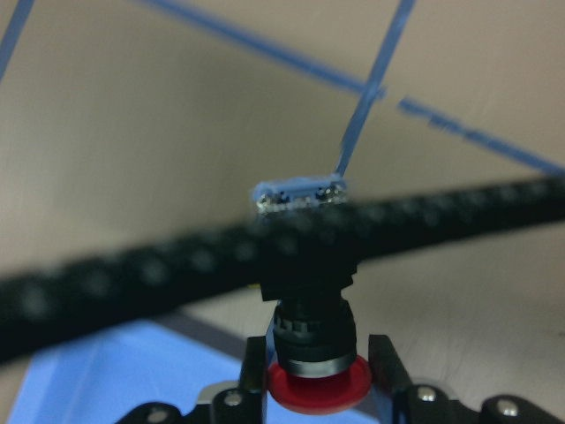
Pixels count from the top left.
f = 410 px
Between the spot at [544, 86] and the spot at [64, 277], which is nearer the lens?
Answer: the spot at [64, 277]
What's the camera depth reading for the spot at [294, 62] (cm)?
Answer: 28 centimetres
Where along the depth axis is the spot at [41, 46], counting from the camera (cm)?
Answer: 28 centimetres
Need depth of the spot at [387, 120] from the camera. (Unit: cm)
Answer: 29 centimetres
I'd like the distance from the camera to the spot at [5, 374]. (Unit: cm)
Answer: 27 centimetres
